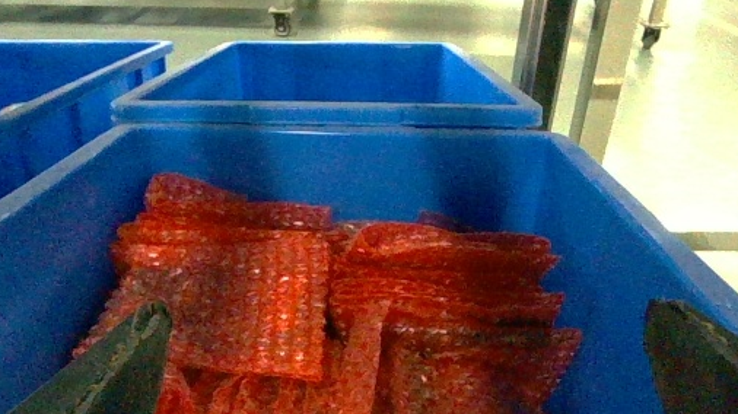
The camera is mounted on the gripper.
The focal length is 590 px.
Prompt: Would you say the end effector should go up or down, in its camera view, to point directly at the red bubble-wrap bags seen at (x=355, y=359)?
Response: down

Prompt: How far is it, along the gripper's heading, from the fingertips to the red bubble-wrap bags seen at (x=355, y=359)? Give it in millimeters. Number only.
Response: 149

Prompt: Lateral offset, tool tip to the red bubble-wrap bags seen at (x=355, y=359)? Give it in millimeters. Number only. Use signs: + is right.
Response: -10

